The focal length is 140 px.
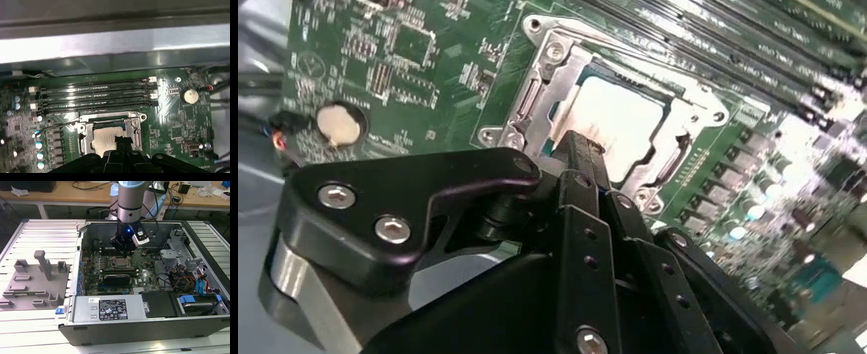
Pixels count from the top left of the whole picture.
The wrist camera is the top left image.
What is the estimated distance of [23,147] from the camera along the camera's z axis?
0.191m

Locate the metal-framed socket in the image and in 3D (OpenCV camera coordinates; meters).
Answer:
[82, 134], at (-0.044, 0.061, 0.190)

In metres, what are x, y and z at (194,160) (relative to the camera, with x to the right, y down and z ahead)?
(0.112, 0.102, 0.200)

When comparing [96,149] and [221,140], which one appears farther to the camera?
[221,140]

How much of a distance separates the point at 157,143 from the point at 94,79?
0.123 metres

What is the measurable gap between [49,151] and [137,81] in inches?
6.01

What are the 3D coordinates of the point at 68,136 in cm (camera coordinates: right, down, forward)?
(-6.3, 6.5, 19.3)

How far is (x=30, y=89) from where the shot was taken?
6.80 inches

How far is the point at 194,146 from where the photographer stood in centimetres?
18.7

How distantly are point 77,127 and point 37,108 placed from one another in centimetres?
5.6

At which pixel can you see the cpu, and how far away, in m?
[104, 139], 0.186 m

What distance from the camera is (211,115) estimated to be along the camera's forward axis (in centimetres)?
19.9

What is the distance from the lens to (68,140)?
19.3 centimetres

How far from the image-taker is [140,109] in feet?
0.640

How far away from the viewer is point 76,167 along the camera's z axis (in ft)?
0.304

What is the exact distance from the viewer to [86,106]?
0.630 ft

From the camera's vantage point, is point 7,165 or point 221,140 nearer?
point 7,165

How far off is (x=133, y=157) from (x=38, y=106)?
0.435ft

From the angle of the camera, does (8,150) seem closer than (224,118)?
Yes
